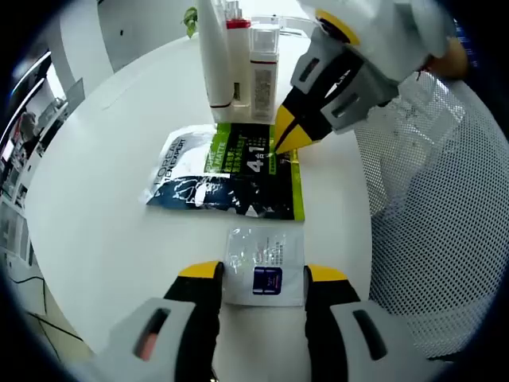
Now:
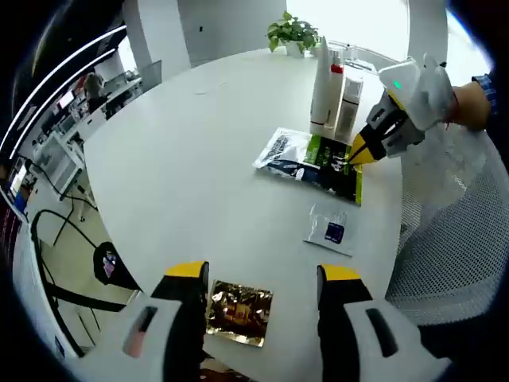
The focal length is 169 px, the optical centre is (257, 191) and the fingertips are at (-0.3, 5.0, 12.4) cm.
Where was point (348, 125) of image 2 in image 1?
[267, 95]
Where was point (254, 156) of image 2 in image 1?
[142, 183]
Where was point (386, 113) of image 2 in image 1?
[323, 64]
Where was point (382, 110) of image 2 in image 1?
[314, 60]
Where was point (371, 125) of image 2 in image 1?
[299, 88]
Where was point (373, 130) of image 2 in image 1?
[304, 94]
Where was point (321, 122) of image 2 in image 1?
[226, 102]
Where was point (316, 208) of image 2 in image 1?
[234, 246]
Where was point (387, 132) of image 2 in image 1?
[329, 93]
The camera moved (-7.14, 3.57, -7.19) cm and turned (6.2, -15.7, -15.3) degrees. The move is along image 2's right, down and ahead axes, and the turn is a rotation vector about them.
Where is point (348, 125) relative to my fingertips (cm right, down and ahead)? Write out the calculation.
Same point in image 1: (267, 95)
Lens distortion: too large to triangulate
Estimated depth ≈ 23.8 cm
Right of the camera ≈ 15.3 cm
Down from the camera ≈ -11.1 cm
Offset = (right, down, depth) - fingertips = (15.3, -11.1, 23.8) - (-0.3, 5.0, 12.4) = (15.6, -16.1, 11.4) cm
Would the fingertips close on that exact spot? no
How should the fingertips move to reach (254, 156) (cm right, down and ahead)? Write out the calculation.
Same point in image 1: (142, 183)
Lens distortion: too large to triangulate
Estimated depth ≈ 26.2 cm
Right of the camera ≈ -0.6 cm
Down from the camera ≈ -5.5 cm
Offset = (right, down, depth) - fingertips = (-0.6, -5.5, 26.2) - (-0.3, 5.0, 12.4) = (-0.3, -10.5, 13.8) cm
Would the fingertips close on that exact spot? no
